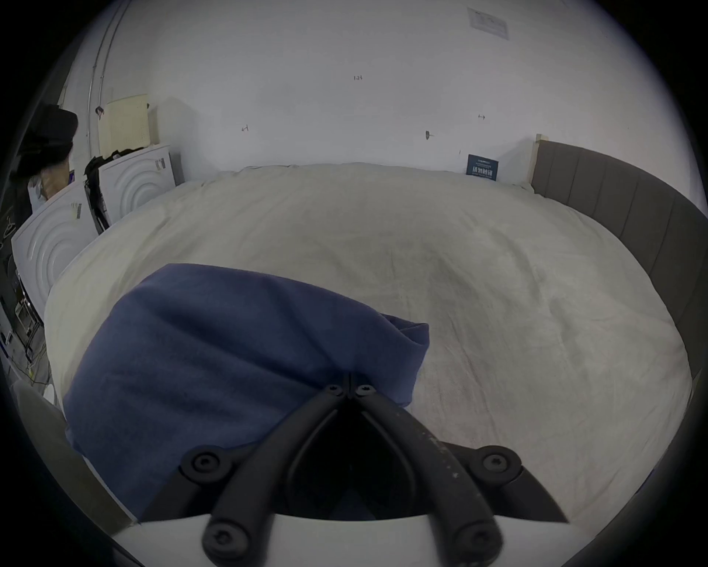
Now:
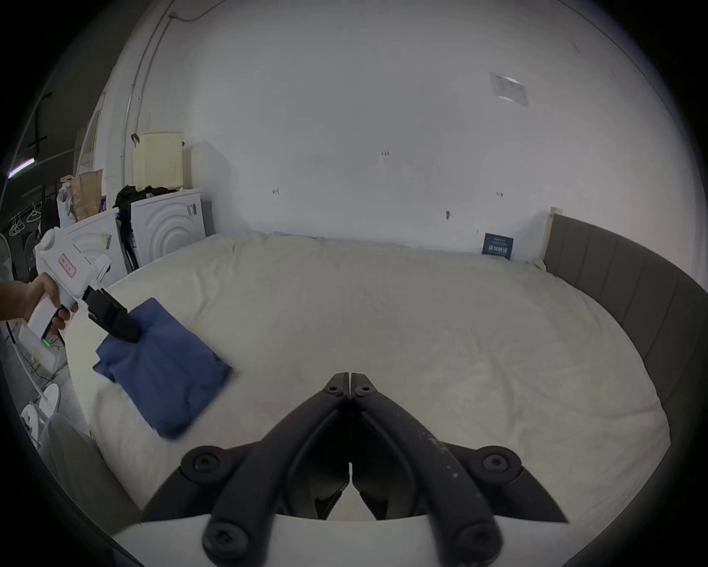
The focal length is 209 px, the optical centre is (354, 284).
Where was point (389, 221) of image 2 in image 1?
[365, 143]
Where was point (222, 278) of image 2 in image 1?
[188, 201]
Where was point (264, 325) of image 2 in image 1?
[224, 218]
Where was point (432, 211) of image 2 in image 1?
[410, 131]
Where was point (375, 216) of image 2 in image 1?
[350, 139]
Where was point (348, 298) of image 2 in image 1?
[319, 190]
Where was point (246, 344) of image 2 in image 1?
[201, 234]
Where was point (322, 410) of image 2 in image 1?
on the gripper
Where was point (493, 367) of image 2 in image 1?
[495, 237]
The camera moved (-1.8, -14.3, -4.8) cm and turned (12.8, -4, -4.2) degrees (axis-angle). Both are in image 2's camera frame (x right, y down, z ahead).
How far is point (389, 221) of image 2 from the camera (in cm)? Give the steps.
Same point in image 1: (365, 143)
Lens distortion: too large to triangulate
Estimated depth ≈ 104.4 cm
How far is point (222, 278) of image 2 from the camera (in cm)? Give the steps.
Same point in image 1: (188, 201)
Lens distortion: too large to triangulate
Estimated depth ≈ 57.7 cm
